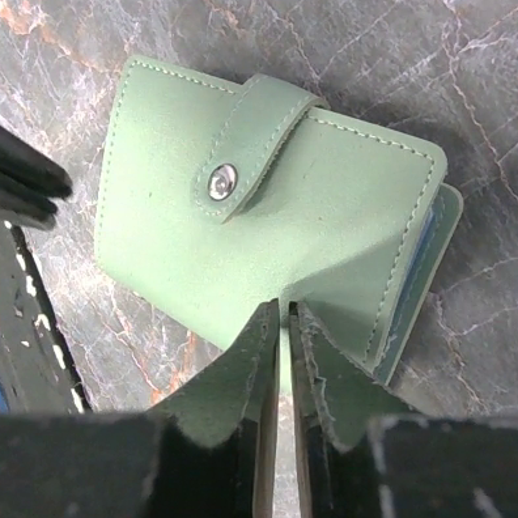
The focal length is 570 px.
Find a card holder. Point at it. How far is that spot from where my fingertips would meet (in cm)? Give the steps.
Where the fingertips would meet: at (285, 313), depth ≈ 15.0 cm
Card holder: at (272, 200), depth ≈ 14.8 cm
Forward = object depth − fingertip depth = 14.8 − 15.0 = -0.2 cm
Right of the fingertips ≈ -0.3 cm
Down from the fingertips ≈ -2.9 cm
Straight-line distance = √(forward² + right² + down²) = √((-0.2)² + (-0.3)² + (-2.9)²) = 2.9 cm
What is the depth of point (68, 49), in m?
0.213
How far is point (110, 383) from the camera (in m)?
0.230
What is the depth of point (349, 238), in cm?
13.8
